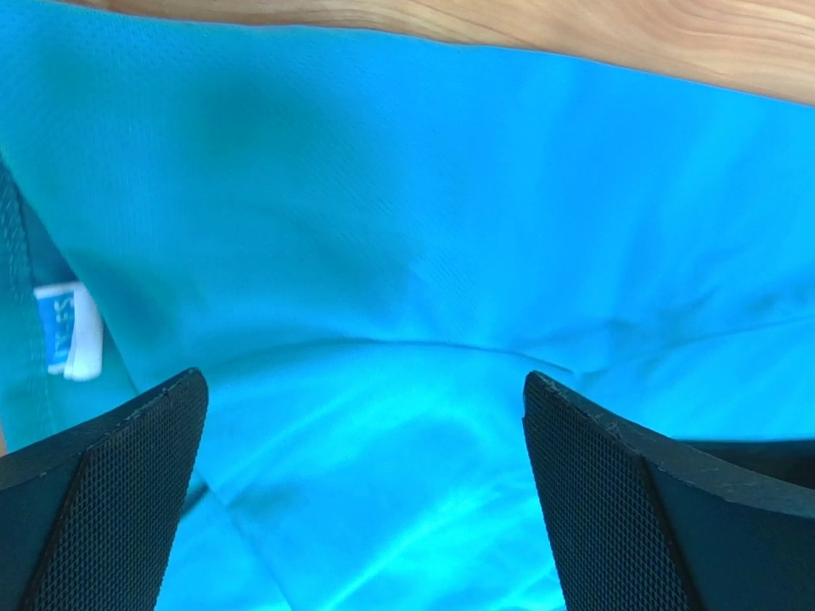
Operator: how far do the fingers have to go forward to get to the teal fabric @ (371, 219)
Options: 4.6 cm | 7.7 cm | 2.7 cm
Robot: 4.6 cm
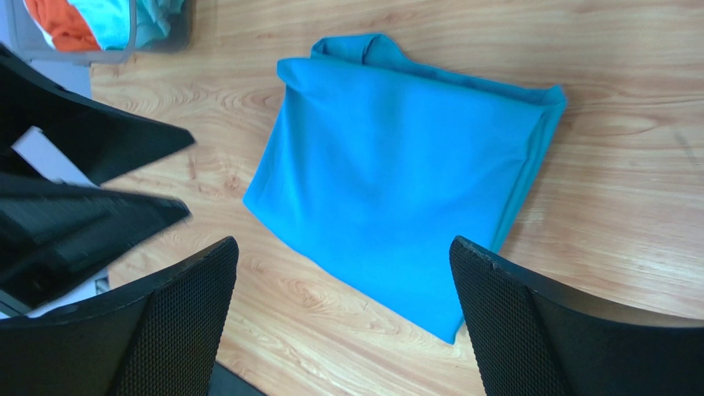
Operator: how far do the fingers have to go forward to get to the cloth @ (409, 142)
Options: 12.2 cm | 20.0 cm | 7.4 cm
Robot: 12.2 cm
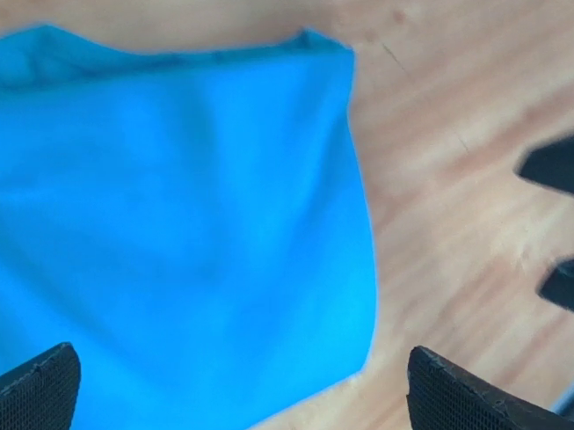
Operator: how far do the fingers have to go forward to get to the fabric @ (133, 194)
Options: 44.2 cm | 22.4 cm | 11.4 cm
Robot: 11.4 cm
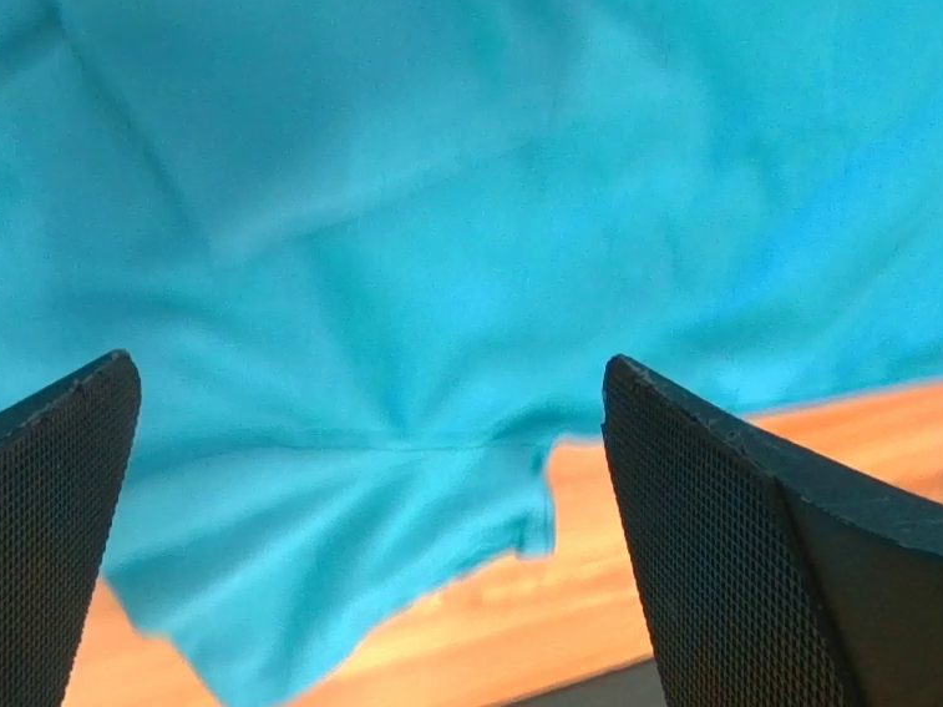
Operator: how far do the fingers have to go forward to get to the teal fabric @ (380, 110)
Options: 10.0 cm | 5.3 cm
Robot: 10.0 cm
